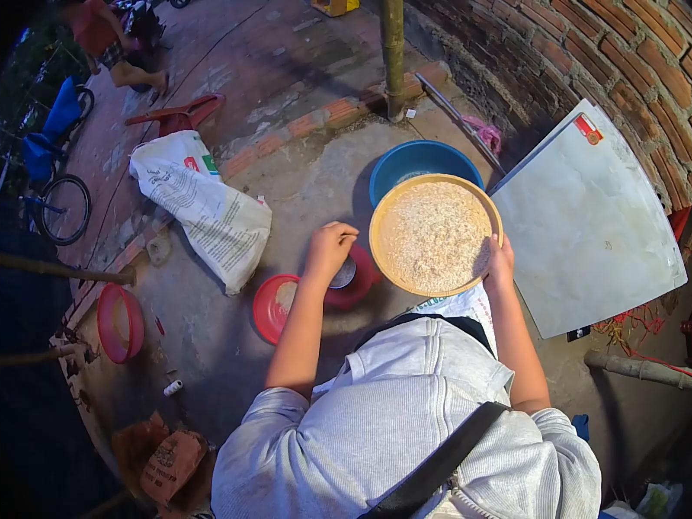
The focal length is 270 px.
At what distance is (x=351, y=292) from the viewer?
0.89 metres

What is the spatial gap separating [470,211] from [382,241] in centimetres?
19.7

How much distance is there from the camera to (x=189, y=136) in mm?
1038

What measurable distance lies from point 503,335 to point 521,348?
41 millimetres

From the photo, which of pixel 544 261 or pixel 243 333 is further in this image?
pixel 243 333

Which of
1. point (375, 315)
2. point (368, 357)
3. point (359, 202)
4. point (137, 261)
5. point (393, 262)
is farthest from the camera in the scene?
point (137, 261)

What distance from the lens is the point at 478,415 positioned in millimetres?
202

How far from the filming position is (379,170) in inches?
35.34

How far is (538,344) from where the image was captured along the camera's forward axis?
817 mm

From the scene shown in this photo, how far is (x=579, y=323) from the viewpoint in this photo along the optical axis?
635 mm

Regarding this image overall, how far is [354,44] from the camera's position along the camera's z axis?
1162 millimetres

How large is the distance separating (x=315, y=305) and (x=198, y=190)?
0.82m

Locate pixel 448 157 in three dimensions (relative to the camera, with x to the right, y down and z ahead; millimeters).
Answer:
(349, -353, 823)

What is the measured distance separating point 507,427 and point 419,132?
113.4 centimetres

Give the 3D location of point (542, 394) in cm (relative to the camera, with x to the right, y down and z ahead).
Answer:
(32.0, 22.8, 31.0)

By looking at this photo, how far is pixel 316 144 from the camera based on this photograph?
1.09m

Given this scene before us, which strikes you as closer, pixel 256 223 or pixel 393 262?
pixel 393 262

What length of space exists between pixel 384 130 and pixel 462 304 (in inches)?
31.69

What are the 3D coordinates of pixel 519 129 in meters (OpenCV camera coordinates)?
(0.681, -0.525, 0.801)

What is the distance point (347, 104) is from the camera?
103.7cm

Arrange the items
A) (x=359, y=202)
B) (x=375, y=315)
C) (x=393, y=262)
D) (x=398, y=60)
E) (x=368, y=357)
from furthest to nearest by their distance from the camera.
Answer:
(x=359, y=202) → (x=375, y=315) → (x=398, y=60) → (x=393, y=262) → (x=368, y=357)

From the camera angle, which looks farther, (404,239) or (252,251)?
(252,251)

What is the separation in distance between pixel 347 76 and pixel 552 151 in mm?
1066
